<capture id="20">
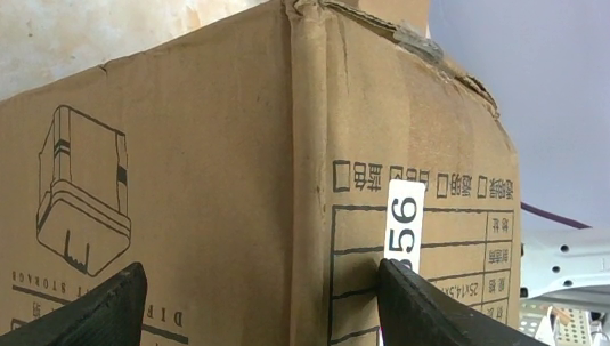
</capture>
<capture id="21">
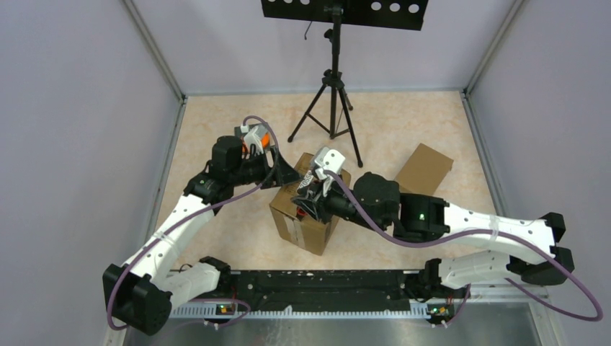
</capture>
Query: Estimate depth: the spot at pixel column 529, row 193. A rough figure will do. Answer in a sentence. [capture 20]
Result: The z-distance from the camera to the spot at pixel column 529, row 193 is 82 centimetres.
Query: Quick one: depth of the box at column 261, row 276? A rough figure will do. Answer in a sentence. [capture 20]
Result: Along the camera's viewing axis, the box at column 261, row 276 is 13 centimetres out.
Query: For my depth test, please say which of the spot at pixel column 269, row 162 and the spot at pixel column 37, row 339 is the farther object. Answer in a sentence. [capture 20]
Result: Looking at the spot at pixel column 269, row 162 and the spot at pixel column 37, row 339, the one further back is the spot at pixel column 269, row 162.
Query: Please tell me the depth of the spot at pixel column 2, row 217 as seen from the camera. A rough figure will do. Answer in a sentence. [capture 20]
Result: Relative to the camera, the spot at pixel column 2, row 217 sits at a depth of 25 centimetres.
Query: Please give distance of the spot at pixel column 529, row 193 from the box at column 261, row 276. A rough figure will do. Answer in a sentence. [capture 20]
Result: The vector from the spot at pixel column 529, row 193 to the box at column 261, row 276 has a length of 78 centimetres.
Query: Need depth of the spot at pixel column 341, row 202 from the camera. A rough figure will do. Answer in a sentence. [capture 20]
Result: Along the camera's viewing axis, the spot at pixel column 341, row 202 is 13 centimetres out.
